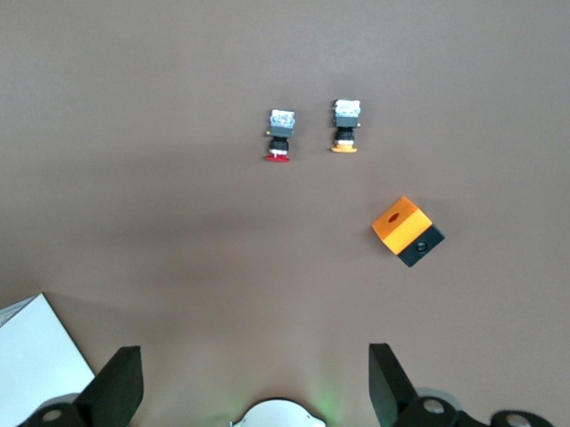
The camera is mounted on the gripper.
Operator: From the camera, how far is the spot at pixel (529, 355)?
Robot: approx. 72.2 cm
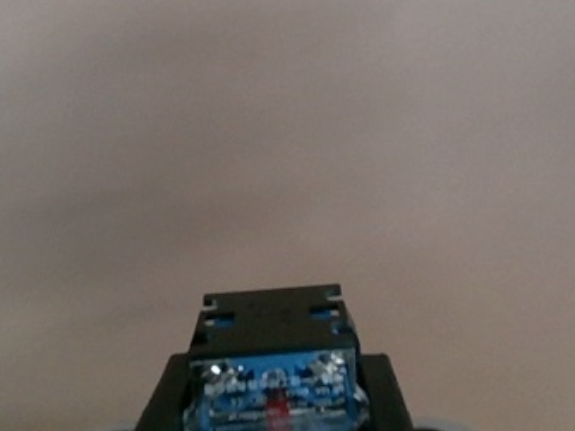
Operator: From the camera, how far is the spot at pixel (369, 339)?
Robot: approx. 43.4 cm
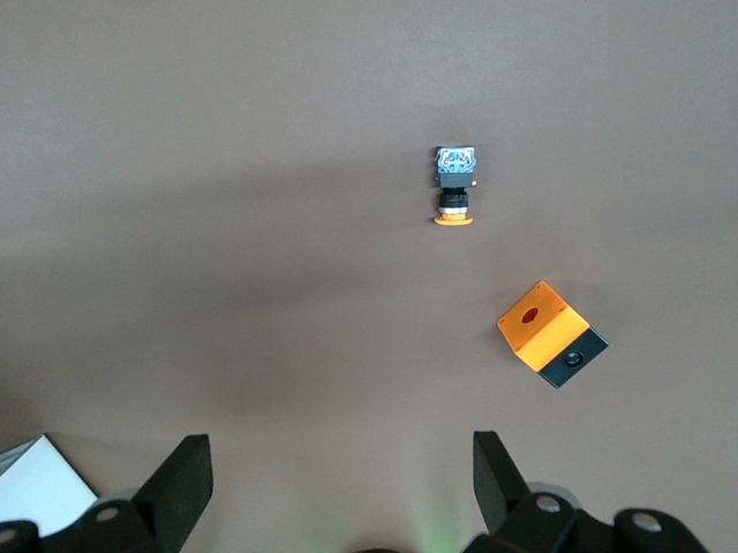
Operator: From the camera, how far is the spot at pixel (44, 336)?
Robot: approx. 52.2 cm
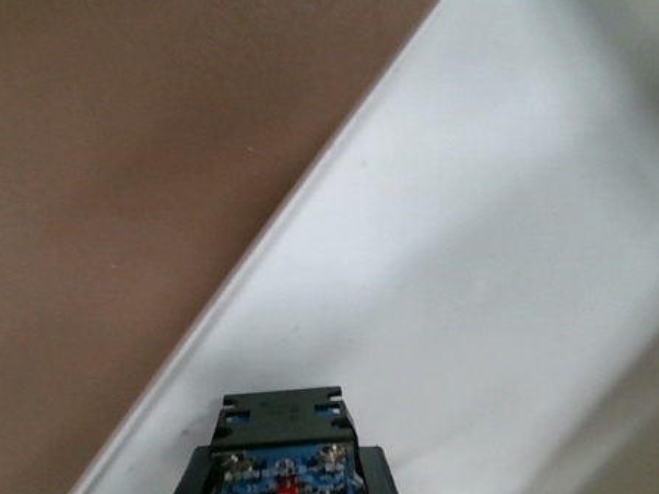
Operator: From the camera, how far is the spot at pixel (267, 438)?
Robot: approx. 13.5 cm
